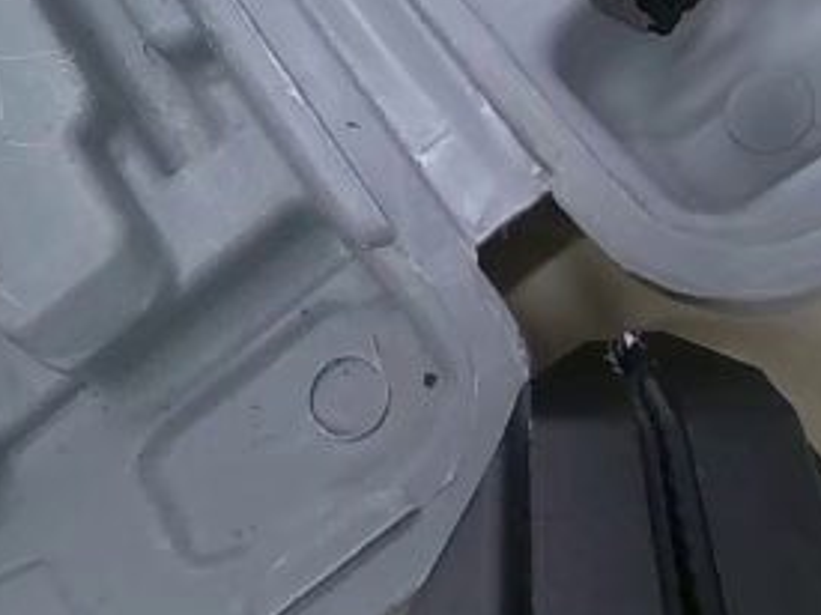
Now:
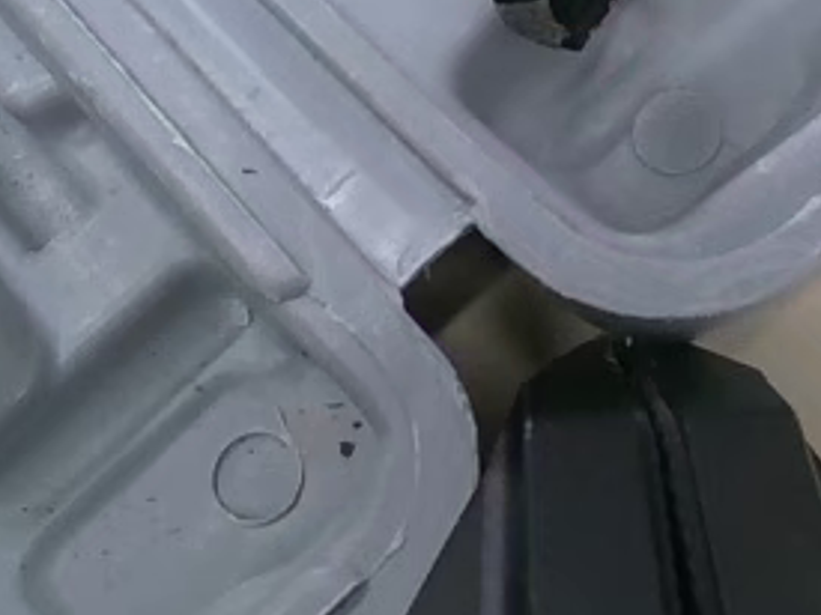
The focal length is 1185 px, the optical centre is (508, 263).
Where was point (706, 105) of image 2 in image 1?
[793, 90]
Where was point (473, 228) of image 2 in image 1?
[549, 196]
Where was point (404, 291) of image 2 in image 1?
[480, 248]
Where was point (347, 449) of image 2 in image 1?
[430, 380]
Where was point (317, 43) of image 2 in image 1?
[427, 7]
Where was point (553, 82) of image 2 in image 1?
[650, 55]
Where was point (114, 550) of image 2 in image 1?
[217, 450]
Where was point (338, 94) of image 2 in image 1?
[442, 56]
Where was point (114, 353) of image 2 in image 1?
[228, 277]
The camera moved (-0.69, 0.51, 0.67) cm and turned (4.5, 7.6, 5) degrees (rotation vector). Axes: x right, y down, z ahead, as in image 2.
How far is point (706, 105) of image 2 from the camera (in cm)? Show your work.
Same point in image 1: (793, 90)
Lens distortion: small
Corrected for the turn = (793, 90) rotated by (-4.5, -7.6, -5) degrees = (618, 170)
Parallax in x = 618 - 706 = -88 px
Pixels from centre = 618 - 508 = 110 px
Depth = (focal length × move right - pixels from centre × move ahead) / parallax = (1185 × (-0.69) - 110 × 0.67) / (-88) = (-817.65 - 73.7) / (-88) = -891.35 / (-88) = 10.1 cm
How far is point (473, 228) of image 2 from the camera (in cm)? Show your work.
Same point in image 1: (549, 196)
Lens distortion: small
Corrected for the turn = (549, 196) rotated by (-4.5, -7.6, -5) degrees = (390, 293)
Parallax in x = 390 - 473 = -83 px
Pixels from centre = 390 - 508 = -118 px
Depth = (focal length × move right - pixels from centre × move ahead) / parallax = (1185 × (-0.69) - (-118) × 0.67) / (-83) = (-817.65 - (-79.06)) / (-83) = -738.59 / (-83) = 8.9 cm
